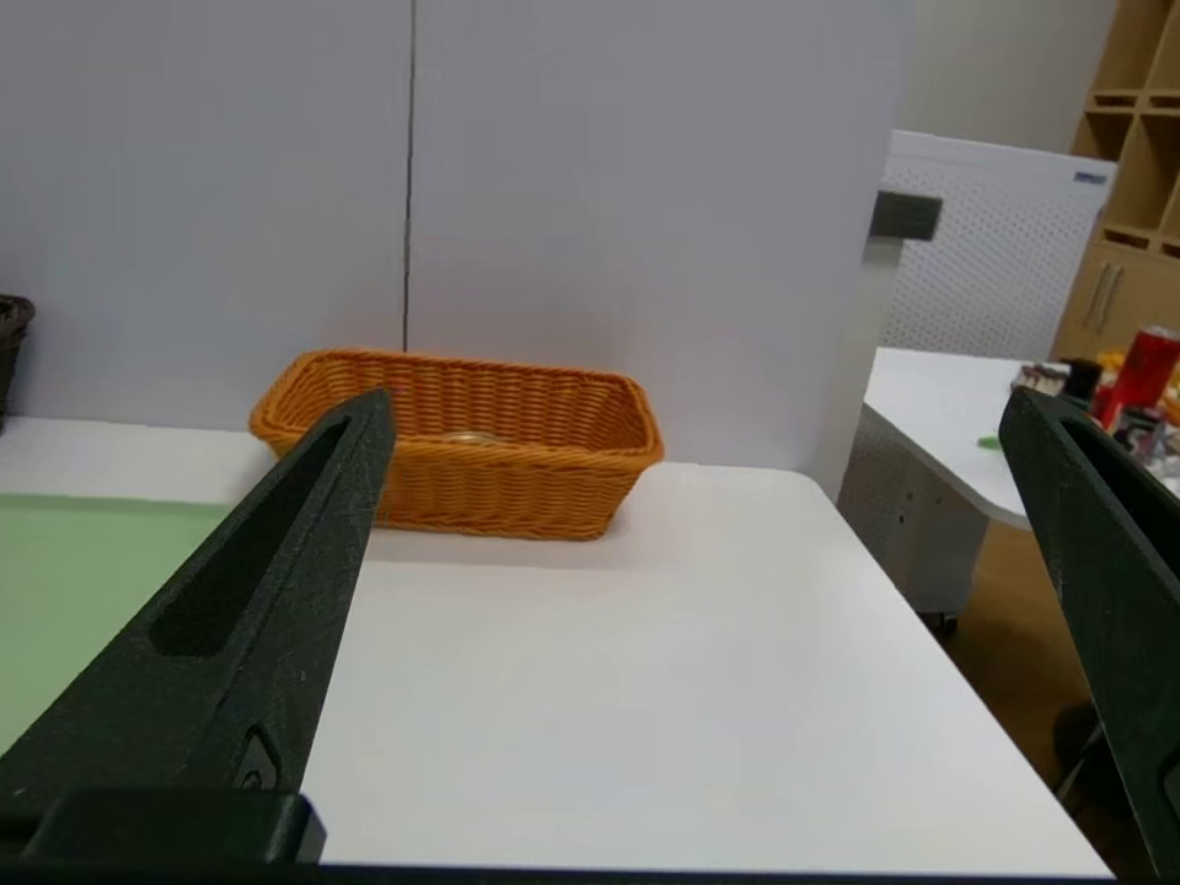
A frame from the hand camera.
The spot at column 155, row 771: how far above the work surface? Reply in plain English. Its height is 262 millimeters.
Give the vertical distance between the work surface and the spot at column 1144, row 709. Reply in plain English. It's 263 millimeters up.
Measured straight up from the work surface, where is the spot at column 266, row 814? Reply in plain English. Its height is 264 millimeters.
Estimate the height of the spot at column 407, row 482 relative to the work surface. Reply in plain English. Its height is 47 millimeters.
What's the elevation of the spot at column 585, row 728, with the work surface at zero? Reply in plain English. Its height is 0 millimeters.
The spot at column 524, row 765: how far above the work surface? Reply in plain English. It's 0 millimeters up.
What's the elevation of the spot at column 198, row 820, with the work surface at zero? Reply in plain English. It's 263 millimeters up.
